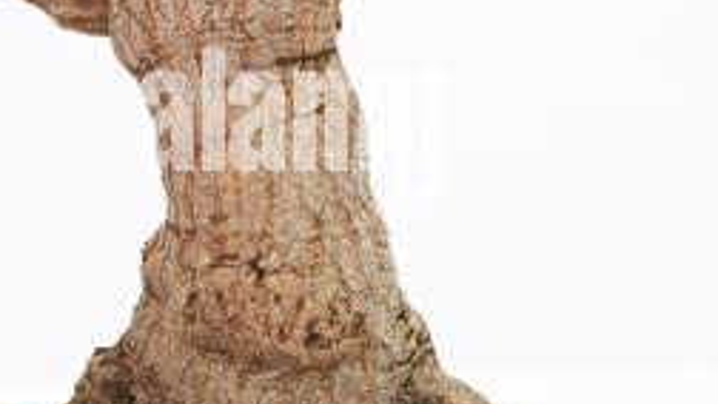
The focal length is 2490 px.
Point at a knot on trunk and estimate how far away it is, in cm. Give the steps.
Pixel: (274, 317)
Endpoints: (183, 308), (363, 325)
Size in the image = √((363 − 183)² + (325 − 308)²) = 181 px
True size ≈ 4.4 cm
Distance = focal length × true size / size in the image = 2490 × 4.4 / 181 = 60.5 cm
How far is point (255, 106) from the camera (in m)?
0.60
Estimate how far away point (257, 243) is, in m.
0.61
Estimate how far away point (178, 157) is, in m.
0.61
